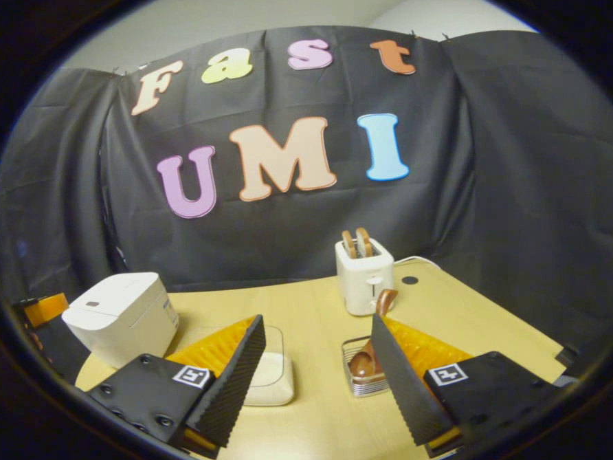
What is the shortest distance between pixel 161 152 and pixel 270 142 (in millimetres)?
231

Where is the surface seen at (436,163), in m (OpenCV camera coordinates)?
(0.245, -0.146, 0.348)

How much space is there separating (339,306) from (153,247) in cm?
41.7

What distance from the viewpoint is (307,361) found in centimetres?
18.0

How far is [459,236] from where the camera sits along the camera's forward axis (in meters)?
0.389

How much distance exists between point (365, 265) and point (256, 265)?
244 millimetres

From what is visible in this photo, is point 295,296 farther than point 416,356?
Yes

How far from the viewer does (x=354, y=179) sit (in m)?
0.358

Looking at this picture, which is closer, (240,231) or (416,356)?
(416,356)

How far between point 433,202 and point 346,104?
0.262 meters

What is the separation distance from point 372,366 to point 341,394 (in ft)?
0.161

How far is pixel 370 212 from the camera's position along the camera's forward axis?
36.8 centimetres

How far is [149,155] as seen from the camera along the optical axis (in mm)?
346

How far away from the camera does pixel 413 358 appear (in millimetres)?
78

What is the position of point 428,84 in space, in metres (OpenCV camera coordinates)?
(0.250, -0.354, 0.311)

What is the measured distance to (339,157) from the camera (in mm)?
349

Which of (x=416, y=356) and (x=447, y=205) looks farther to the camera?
(x=447, y=205)

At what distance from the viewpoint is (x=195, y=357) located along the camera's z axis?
80 millimetres

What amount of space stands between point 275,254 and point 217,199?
15.5cm

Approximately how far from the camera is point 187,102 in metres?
0.316

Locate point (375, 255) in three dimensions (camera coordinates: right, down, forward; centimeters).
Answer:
(8.5, 3.6, 26.0)
